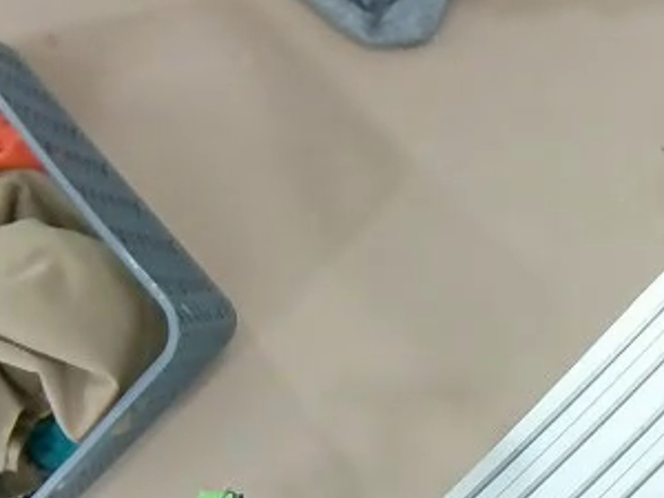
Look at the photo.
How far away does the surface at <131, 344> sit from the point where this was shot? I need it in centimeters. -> 40.4 centimeters
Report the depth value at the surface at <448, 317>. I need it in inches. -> 19.0 inches
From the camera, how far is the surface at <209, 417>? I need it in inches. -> 20.0 inches
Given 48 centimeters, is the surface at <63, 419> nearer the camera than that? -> yes
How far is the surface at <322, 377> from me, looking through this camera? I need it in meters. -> 0.495 meters
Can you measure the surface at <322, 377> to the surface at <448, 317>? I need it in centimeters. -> 8.7 centimeters
